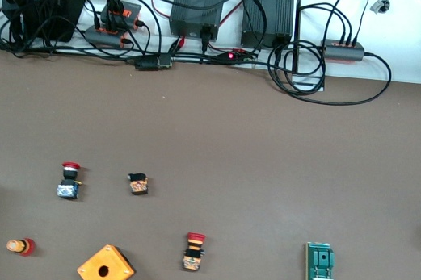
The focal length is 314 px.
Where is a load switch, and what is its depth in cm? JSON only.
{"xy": [321, 273], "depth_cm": 62.0}
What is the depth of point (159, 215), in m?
0.692
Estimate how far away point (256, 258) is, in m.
0.666
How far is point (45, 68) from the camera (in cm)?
78.9
